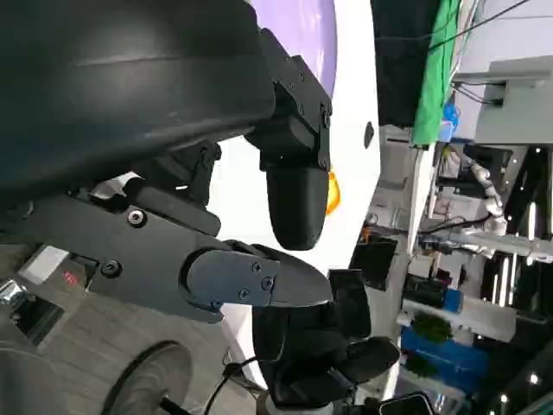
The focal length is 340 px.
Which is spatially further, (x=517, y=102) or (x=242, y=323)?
(x=517, y=102)

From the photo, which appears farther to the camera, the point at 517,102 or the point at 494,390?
the point at 494,390

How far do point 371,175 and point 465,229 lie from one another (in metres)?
1.929

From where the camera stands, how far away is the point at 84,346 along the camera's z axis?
971mm

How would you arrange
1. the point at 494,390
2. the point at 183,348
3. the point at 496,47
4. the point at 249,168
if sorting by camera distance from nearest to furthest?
1. the point at 249,168
2. the point at 183,348
3. the point at 496,47
4. the point at 494,390

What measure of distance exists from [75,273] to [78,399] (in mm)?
393

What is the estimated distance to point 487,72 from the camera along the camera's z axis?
1.423 m

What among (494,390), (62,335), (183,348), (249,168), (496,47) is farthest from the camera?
(494,390)

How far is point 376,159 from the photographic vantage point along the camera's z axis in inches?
31.66

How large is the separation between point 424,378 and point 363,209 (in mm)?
4703

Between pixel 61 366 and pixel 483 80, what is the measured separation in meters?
1.822

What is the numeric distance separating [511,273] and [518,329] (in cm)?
66.6

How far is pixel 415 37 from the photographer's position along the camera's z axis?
2.712 ft

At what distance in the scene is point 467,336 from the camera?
4.302 m

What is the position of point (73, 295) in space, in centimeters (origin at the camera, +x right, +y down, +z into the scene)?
(-56.3, 23.6, 91.6)

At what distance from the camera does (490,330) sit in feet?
13.701

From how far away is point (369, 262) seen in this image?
2511mm

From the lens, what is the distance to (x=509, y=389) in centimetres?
398.6

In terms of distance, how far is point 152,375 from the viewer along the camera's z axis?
121.9 cm

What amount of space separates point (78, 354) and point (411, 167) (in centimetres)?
120.9

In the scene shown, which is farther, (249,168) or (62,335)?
(62,335)

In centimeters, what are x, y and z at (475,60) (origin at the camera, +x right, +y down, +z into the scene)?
(117.5, -90.2, 203.2)

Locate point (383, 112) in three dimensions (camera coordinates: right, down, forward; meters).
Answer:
(0.309, -0.292, 1.030)
